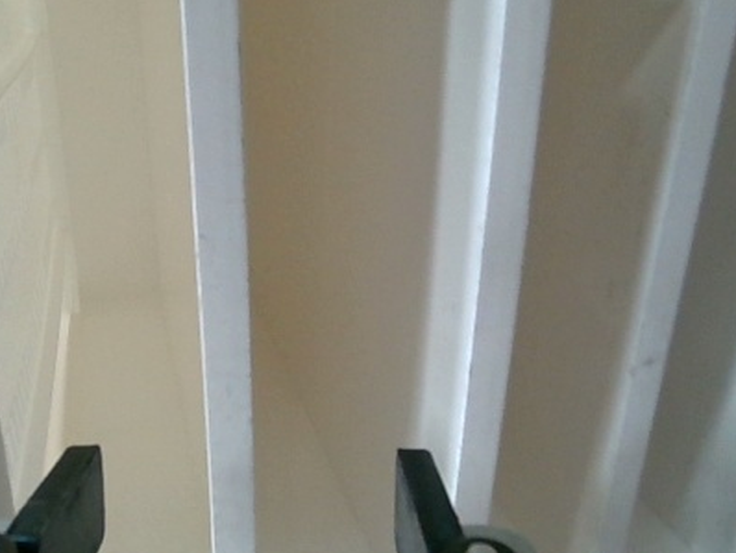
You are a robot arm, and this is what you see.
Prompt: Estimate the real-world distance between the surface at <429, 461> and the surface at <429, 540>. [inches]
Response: Approx. 1.1in

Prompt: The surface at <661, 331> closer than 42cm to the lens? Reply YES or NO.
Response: YES

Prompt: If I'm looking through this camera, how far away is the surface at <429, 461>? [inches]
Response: Approx. 6.1in

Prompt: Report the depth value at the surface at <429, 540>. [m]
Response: Approx. 0.127m

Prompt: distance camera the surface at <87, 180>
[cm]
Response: Approx. 51.8cm

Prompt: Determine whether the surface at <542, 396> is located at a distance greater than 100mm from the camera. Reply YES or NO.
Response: YES

